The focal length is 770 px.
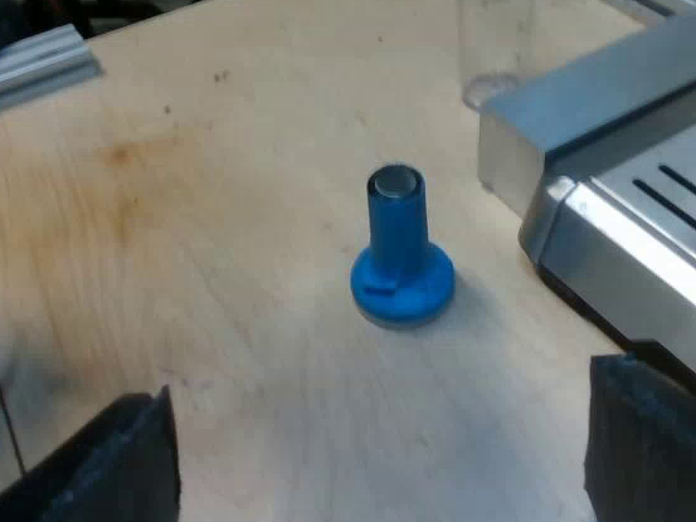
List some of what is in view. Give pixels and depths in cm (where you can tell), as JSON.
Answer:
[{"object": "clear measuring glass", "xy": [497, 22]}, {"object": "blue tamper", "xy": [397, 254], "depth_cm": 34.0}]

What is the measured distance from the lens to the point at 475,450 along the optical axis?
315 mm

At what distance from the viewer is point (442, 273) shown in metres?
0.359

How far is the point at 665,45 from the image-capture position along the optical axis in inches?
16.16

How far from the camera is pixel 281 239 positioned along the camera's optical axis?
0.408 meters

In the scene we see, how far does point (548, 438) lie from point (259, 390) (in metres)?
0.126

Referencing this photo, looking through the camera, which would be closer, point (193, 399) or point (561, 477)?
point (561, 477)

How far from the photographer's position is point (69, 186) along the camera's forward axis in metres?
0.451

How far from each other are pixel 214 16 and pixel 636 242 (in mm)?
379

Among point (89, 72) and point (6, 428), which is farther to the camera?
point (89, 72)

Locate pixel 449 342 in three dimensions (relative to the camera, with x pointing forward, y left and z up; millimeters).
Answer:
(353, -47, -38)

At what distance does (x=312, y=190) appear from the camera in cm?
43.3

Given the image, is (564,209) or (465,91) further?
(465,91)

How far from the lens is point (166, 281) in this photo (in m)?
0.394

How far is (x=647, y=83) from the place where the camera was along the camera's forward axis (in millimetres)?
389

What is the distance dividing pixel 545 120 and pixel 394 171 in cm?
9.4

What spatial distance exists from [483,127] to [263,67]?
18.8 cm

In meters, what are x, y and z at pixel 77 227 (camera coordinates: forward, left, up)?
(0.428, 0.148, 0.019)
